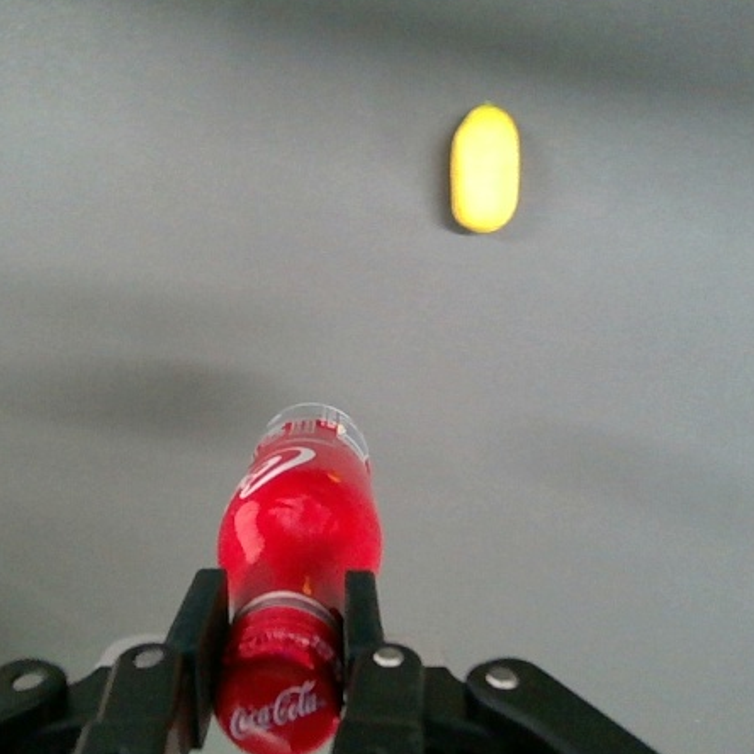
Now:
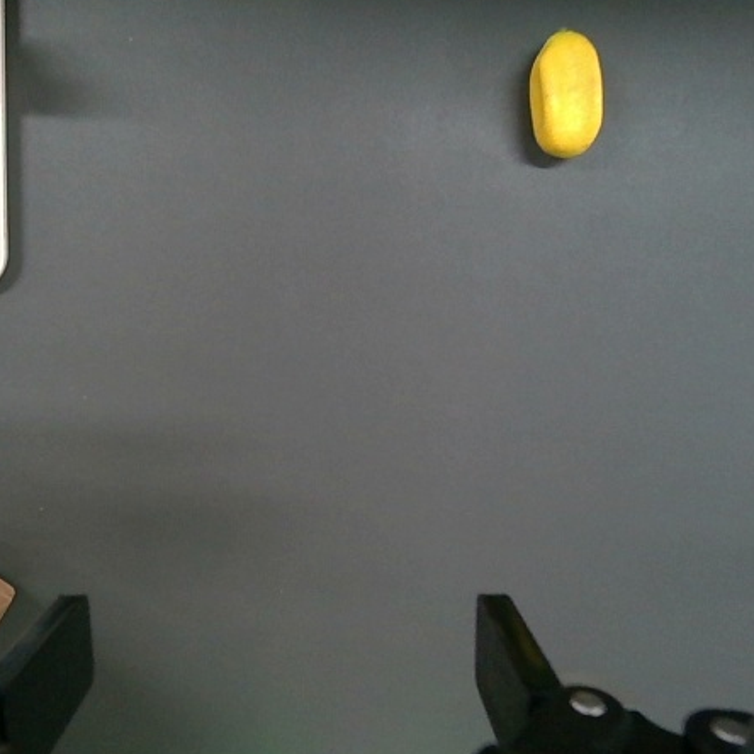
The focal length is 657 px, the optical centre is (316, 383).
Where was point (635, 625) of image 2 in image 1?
hidden
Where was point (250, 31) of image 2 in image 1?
[173, 68]
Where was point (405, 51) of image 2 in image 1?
[330, 105]
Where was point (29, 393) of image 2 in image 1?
out of view
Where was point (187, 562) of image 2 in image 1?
[93, 572]
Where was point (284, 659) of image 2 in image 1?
hidden
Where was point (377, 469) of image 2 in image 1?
hidden
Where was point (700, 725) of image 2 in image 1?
on the gripper
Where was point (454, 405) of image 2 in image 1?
hidden
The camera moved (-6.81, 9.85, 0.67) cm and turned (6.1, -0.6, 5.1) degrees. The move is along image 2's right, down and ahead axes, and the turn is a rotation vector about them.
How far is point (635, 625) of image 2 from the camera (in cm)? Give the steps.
Match in image 1: hidden, so can't triangulate
Depth ≈ 58.1 cm
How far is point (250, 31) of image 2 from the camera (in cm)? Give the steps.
Match in image 1: (173, 68)
Lens distortion: small
With the camera's turn undone = (173, 68) rotated by (-6.1, 0.6, -5.1) degrees = (163, 163)
Parallax in y = 163 − 31 = 132 px
Pixels from centre = 163 − 383 = -220 px
Depth = (focal length × move down − pixels from centre × move ahead) / parallax = (657 × 9.85 − (-220) × 0.67) / 132 = (6471.45 − (-147.4)) / 132 = 6618.85 / 132 = 50.1 cm
